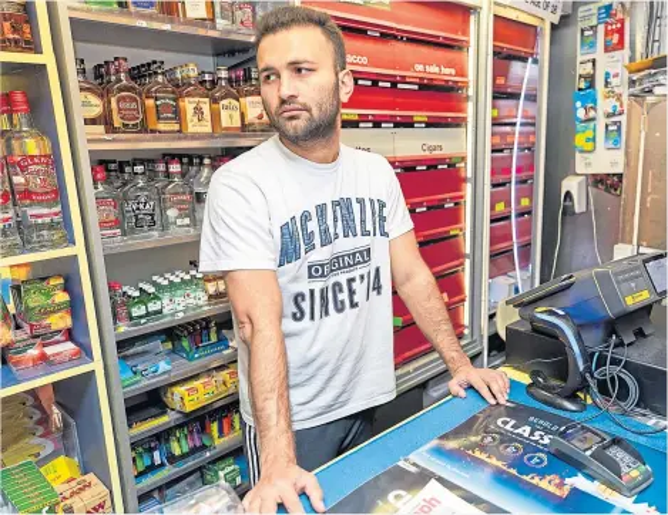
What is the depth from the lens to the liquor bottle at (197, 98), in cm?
176.5
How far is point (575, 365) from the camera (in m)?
1.091
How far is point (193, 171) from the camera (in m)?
1.914
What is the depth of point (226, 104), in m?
1.846
